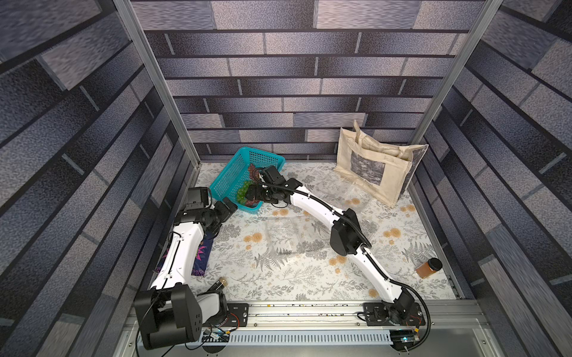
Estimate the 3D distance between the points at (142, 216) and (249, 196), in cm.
40.7
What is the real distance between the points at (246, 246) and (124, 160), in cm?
54.2
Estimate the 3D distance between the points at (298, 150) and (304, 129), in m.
0.142
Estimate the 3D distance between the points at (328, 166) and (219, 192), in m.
0.603
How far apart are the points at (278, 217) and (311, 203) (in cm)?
35.3
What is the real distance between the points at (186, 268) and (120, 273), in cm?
44.3
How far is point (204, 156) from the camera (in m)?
1.257
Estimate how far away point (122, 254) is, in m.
0.720
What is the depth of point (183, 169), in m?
1.155
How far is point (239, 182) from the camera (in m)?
1.147
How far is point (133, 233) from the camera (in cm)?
76.9
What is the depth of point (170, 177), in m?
1.021
